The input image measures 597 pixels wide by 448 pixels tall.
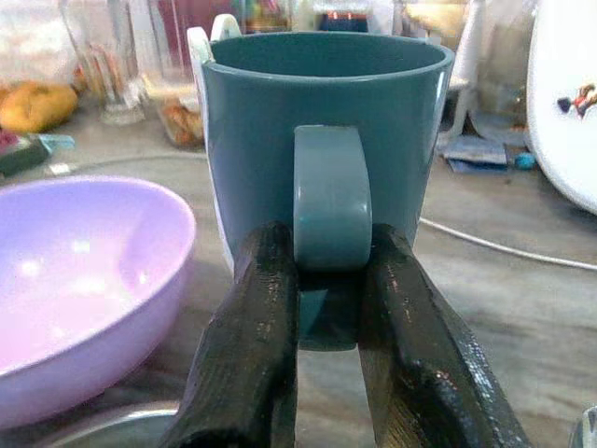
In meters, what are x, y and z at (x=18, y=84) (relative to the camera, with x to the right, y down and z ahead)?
(-0.343, -0.165, 0.461)

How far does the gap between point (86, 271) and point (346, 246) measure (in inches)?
7.42

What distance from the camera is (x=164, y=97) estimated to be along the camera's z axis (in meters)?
0.400

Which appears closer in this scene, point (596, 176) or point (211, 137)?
point (211, 137)

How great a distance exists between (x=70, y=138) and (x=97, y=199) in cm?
30.4

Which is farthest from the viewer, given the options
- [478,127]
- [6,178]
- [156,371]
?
[478,127]

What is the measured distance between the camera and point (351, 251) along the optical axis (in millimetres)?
74

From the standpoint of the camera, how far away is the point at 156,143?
46.1 cm

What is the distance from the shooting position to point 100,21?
19.12 inches

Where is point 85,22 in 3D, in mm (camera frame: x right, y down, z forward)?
(-276, -254, 488)

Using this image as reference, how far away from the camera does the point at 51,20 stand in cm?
48.9

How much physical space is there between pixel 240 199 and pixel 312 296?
0.149ft

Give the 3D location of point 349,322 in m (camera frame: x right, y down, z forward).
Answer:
(0.011, 0.023, 0.084)

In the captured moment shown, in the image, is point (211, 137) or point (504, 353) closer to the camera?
point (211, 137)

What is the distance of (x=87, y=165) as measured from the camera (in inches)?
15.85

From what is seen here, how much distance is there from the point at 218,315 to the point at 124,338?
0.099m

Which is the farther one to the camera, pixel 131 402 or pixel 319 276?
pixel 131 402

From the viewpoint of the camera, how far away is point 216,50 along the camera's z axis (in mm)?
138

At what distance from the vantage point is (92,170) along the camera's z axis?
390mm

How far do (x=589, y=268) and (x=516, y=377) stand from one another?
115 mm

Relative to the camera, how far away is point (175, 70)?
0.460 metres

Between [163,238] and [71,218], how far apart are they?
6.5 cm

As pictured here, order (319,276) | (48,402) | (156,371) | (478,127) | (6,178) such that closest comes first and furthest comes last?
(319,276)
(48,402)
(156,371)
(6,178)
(478,127)
